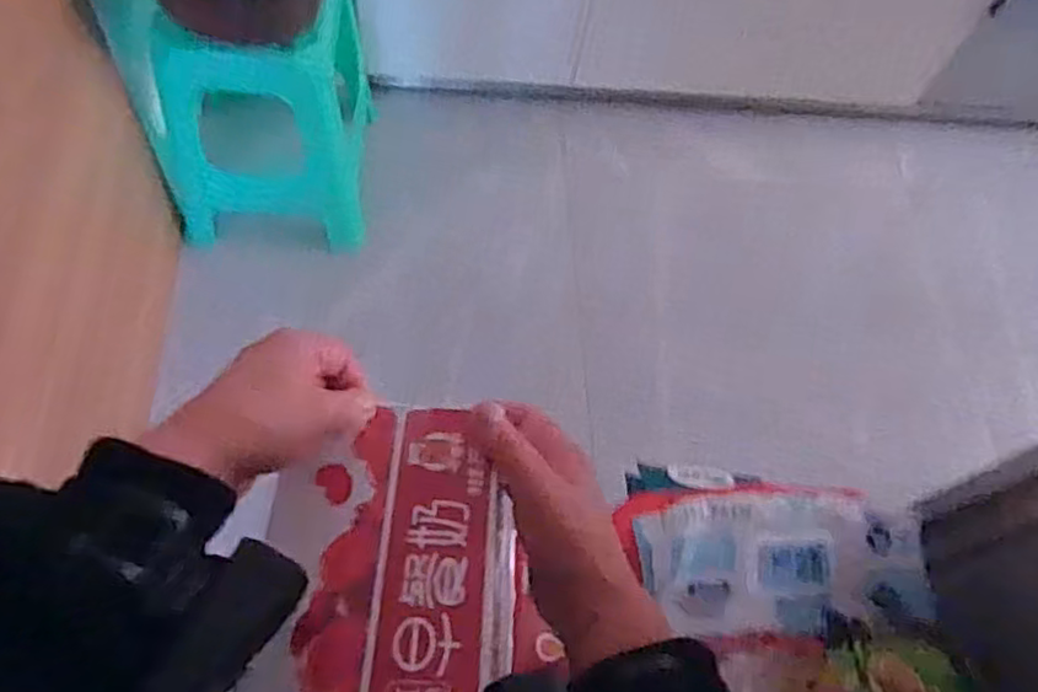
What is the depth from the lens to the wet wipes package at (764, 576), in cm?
78.0
